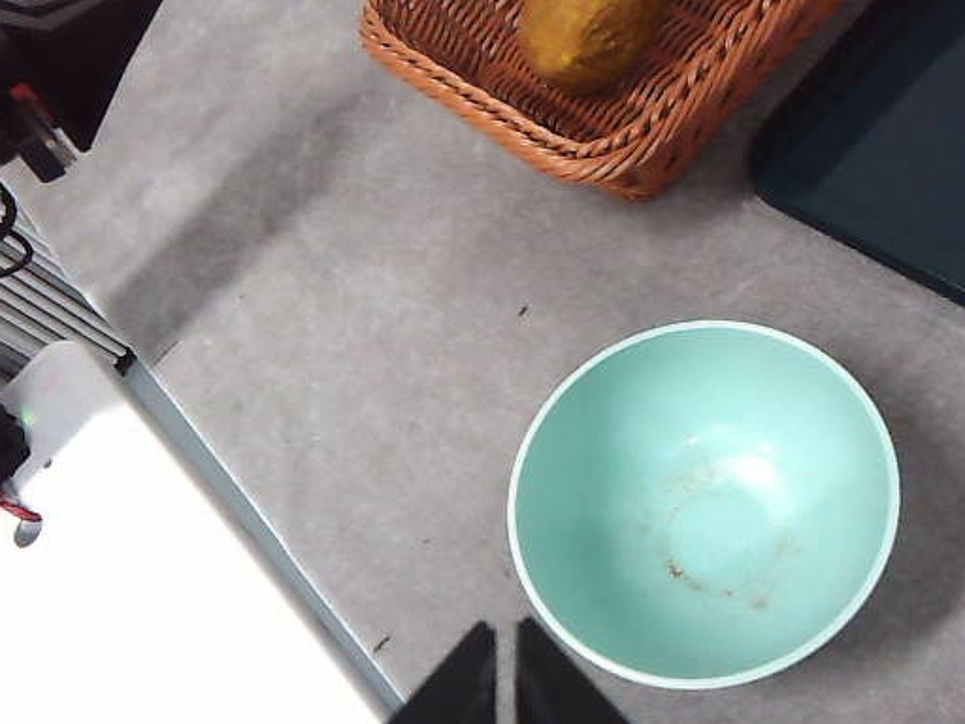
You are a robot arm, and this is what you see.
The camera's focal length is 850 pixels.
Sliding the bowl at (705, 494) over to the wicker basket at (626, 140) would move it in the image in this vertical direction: up.
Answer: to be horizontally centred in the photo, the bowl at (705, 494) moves left.
